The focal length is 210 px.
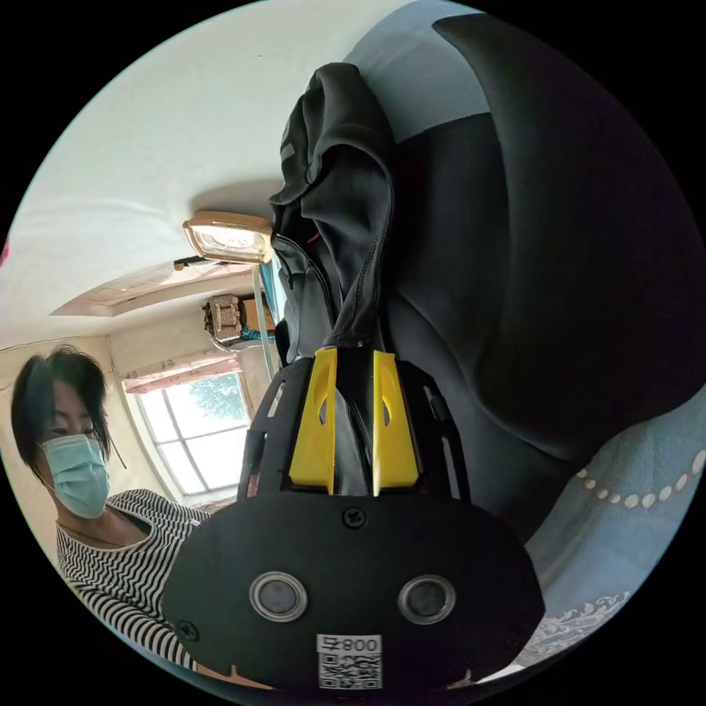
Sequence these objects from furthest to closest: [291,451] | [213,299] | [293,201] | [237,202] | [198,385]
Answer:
1. [198,385]
2. [213,299]
3. [237,202]
4. [293,201]
5. [291,451]

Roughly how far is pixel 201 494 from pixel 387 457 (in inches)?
161.81

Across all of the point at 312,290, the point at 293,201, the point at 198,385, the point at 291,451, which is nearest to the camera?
the point at 291,451

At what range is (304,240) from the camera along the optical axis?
254 millimetres

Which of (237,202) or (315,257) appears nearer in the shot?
(315,257)

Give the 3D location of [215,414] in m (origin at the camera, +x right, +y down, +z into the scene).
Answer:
(-1.964, 0.765, 2.421)

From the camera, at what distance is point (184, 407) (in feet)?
7.252

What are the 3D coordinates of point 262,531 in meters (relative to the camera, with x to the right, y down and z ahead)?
(-0.024, 0.043, 0.038)

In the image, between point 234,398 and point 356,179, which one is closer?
point 356,179

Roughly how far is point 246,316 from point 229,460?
89.66 inches

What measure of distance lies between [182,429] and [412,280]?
3453mm

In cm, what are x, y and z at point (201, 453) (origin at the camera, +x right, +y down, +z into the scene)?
(-233.9, 141.0, 240.5)

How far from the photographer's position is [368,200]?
0.128 metres

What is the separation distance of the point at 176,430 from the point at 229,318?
6.756 feet

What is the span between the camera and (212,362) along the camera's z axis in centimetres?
216.9

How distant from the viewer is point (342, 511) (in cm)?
4.5

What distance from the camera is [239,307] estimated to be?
1.784 meters

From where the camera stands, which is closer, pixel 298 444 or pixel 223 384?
pixel 298 444

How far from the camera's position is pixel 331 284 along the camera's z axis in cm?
24.6

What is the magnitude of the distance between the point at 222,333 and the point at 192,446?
2.042m

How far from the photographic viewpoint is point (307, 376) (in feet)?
0.319

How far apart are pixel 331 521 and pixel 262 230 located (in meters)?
0.686

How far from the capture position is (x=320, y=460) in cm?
6.5
